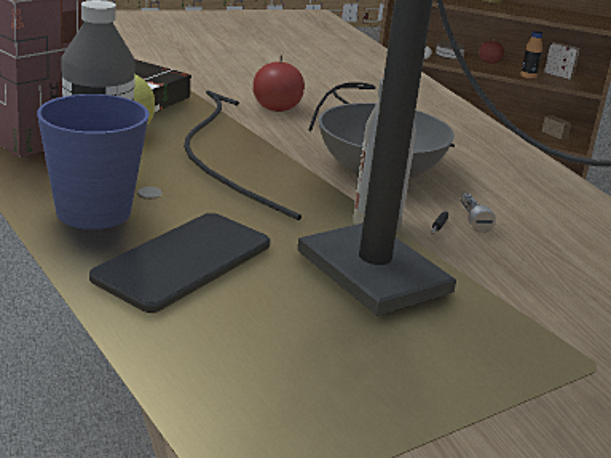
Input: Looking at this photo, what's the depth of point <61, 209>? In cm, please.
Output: 72.4 cm
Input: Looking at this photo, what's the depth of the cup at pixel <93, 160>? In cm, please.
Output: 68.7 cm
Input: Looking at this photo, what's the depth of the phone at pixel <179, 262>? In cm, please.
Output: 67.8 cm
